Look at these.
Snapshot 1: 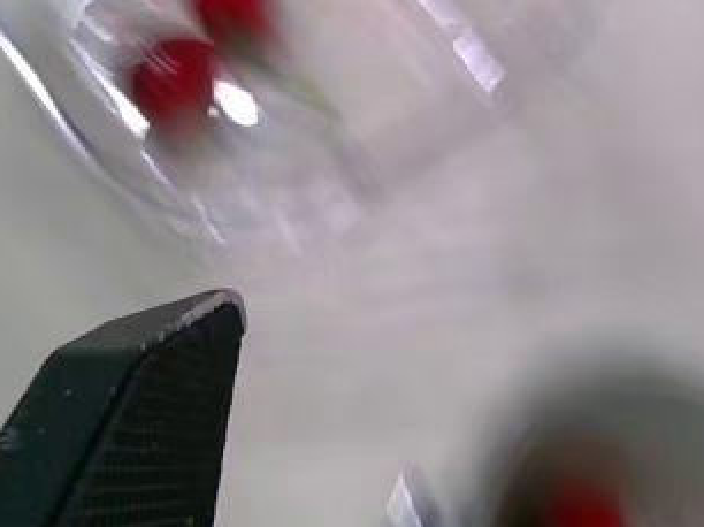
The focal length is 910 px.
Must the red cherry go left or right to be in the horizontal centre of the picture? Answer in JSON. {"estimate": "right"}
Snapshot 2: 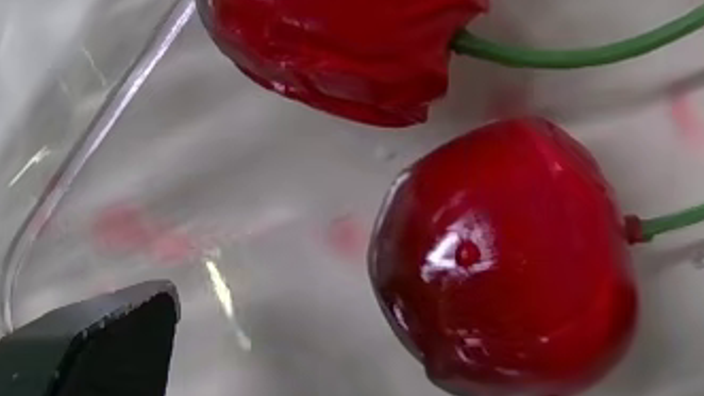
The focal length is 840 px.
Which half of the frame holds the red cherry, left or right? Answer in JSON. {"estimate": "right"}
